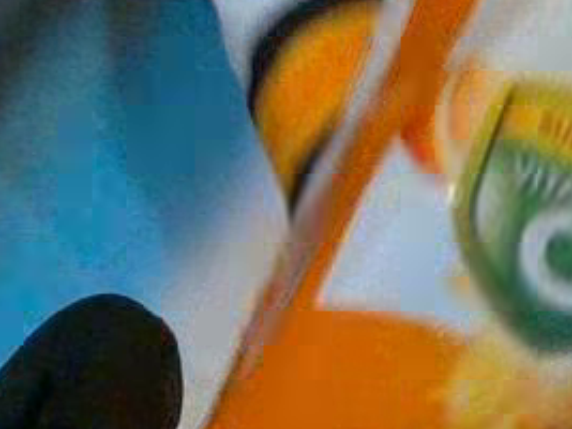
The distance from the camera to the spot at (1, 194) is 0.17 metres.
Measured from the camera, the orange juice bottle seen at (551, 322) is 0.06 metres away.
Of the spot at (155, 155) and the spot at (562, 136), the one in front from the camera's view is the spot at (562, 136).
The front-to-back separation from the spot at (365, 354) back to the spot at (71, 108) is 0.11 metres.
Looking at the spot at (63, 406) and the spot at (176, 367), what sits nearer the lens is the spot at (63, 406).
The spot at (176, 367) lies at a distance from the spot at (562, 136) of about 0.05 metres.
